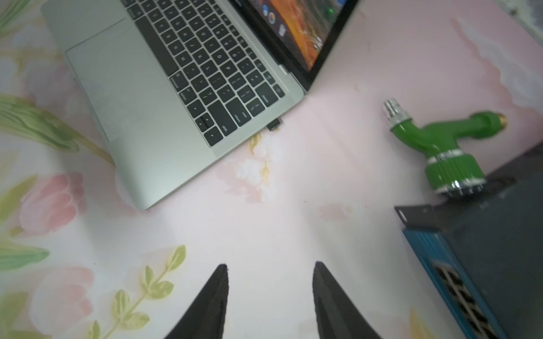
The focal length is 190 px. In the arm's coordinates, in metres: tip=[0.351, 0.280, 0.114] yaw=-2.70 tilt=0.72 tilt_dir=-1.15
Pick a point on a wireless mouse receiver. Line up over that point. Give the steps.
Wireless mouse receiver: pixel (275, 123)
Where the gripper would land: (267, 245)
Error right in the picture ≈ 0.006 m
Error up in the picture ≈ 0.119 m
Picture right, in the arm's axes = (cos(yaw), sin(yaw)) = (cos(-2.70), sin(-2.70)) = (-0.904, -0.427)
Picture up, in the arm's axes = (-sin(yaw), cos(yaw)) = (0.427, -0.904)
Move = error right × picture right + error up × picture up = 0.006 × (-0.904, -0.427) + 0.119 × (0.427, -0.904) = (0.045, -0.110) m
New position = tip + move = (0.351, 0.280) + (0.045, -0.110) = (0.396, 0.170) m
Length of the move = √(0.045² + (-0.110)²) = 0.119 m
Lined up before the move (within 0.02 m)? 0.119 ≥ 0.02, so no
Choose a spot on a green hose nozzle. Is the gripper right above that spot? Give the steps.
Green hose nozzle: pixel (440, 140)
Where the gripper would land: (267, 245)
Error right in the picture ≈ 0.165 m
Error up in the picture ≈ 0.094 m
Picture right, in the arm's axes = (cos(yaw), sin(yaw)) = (cos(-2.70), sin(-2.70)) = (-0.904, -0.427)
Picture up, in the arm's axes = (-sin(yaw), cos(yaw)) = (0.427, -0.904)
Move = error right × picture right + error up × picture up = 0.165 × (-0.904, -0.427) + 0.094 × (0.427, -0.904) = (-0.109, -0.155) m
New position = tip + move = (0.351, 0.280) + (-0.109, -0.155) = (0.242, 0.125) m
Length of the move = √((-0.109)² + (-0.155)²) = 0.189 m
Lined up (within 0.02 m)? 0.189 ≥ 0.02, so no
